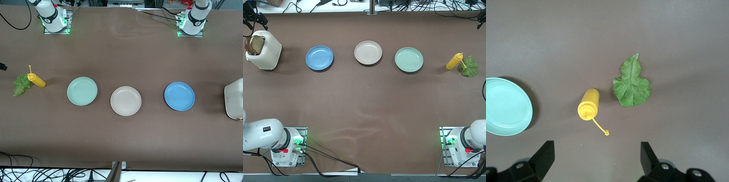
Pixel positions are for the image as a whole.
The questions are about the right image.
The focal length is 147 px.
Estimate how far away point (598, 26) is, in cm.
42.5
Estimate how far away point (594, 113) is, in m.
0.34
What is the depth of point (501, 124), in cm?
49.5
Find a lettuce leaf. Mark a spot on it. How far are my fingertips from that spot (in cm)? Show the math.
Where the fingertips would meet: at (598, 145), depth ≈ 16.4 cm
Lettuce leaf: at (632, 83), depth ≈ 46.5 cm
Forward = object depth - fingertip depth = 46.5 - 16.4 = 30.1 cm
Right of the fingertips ≈ 8.6 cm
Down from the fingertips ≈ -8.4 cm
Straight-line distance = sqrt(forward^2 + right^2 + down^2) = sqrt(30.1^2 + 8.6^2 + (-8.4)^2) = 32.4 cm
